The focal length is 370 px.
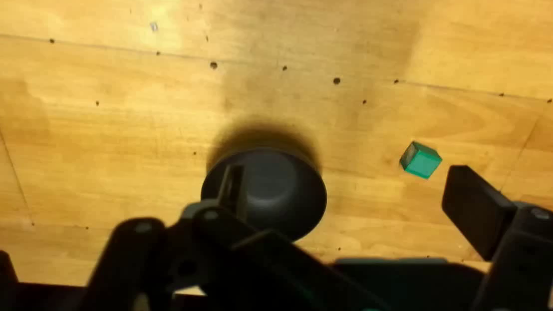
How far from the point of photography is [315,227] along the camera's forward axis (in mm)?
593

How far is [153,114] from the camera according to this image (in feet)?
1.674

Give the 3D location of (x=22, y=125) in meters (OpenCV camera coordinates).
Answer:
(-0.359, -0.042, 0.524)

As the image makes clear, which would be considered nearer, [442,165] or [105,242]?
[442,165]

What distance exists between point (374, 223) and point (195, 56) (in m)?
0.369

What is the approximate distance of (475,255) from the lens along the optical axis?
0.614 m

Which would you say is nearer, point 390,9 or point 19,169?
point 390,9

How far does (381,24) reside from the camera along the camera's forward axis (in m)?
0.447

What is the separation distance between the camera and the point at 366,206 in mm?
570

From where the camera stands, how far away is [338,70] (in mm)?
474

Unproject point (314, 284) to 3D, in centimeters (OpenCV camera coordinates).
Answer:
(0.8, 2.7, 7.6)

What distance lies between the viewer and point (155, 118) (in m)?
0.512

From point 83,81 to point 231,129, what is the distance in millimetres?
204

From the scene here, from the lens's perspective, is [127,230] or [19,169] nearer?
[127,230]

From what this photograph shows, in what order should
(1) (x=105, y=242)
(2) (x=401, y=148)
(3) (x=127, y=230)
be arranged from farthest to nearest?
(1) (x=105, y=242) > (2) (x=401, y=148) > (3) (x=127, y=230)

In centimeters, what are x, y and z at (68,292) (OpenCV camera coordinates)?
(-40.0, 26.4, 70.8)

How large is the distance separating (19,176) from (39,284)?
0.255m

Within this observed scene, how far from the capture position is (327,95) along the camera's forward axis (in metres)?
0.490

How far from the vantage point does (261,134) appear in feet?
1.701

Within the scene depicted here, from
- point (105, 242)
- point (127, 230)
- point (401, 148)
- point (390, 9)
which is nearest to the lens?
point (127, 230)

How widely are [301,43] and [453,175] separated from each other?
343 mm

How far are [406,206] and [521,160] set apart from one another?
6.82 inches
